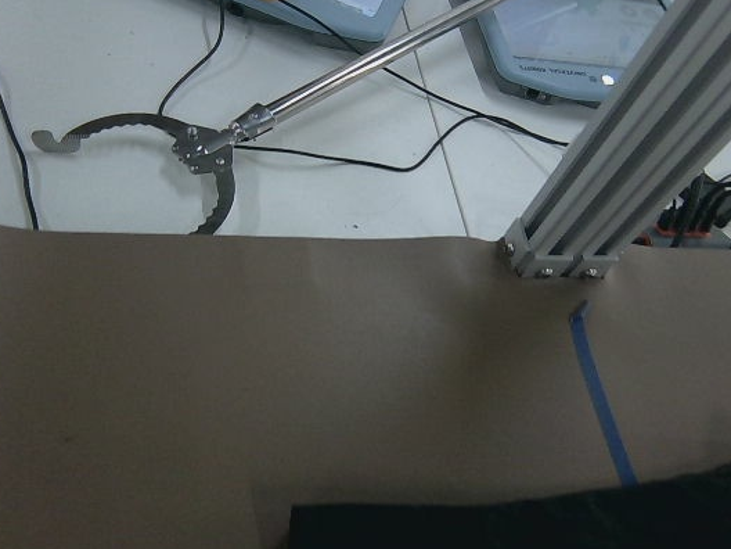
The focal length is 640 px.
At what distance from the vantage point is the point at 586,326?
39.6 centimetres

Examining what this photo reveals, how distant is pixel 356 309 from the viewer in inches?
14.27

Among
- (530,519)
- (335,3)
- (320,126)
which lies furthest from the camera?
(335,3)

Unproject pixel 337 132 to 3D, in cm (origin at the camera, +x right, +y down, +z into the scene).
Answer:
(-2.6, -13.1, 59.1)

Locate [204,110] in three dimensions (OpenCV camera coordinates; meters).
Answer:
(-0.142, -0.144, 0.566)

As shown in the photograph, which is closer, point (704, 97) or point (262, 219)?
point (704, 97)

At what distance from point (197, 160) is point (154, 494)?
0.29 m

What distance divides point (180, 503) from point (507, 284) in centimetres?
22.3

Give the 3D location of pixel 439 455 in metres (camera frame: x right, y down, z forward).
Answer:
(0.038, 0.091, 0.328)

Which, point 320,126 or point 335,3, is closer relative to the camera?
point 320,126

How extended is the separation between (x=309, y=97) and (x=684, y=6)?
34.8cm

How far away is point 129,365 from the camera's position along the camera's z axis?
31.5 centimetres

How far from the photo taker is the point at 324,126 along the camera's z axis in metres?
0.59

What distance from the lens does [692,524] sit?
1.102 feet

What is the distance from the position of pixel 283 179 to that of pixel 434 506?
12.56 inches

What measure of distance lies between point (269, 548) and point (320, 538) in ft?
0.07

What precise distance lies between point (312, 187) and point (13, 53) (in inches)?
11.00

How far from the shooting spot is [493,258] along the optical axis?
0.41m

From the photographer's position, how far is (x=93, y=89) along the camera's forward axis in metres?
0.55

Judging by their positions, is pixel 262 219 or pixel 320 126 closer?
pixel 262 219

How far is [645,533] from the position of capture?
1.077ft

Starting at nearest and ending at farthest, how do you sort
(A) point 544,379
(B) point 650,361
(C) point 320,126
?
1. (A) point 544,379
2. (B) point 650,361
3. (C) point 320,126

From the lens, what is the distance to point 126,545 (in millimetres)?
273
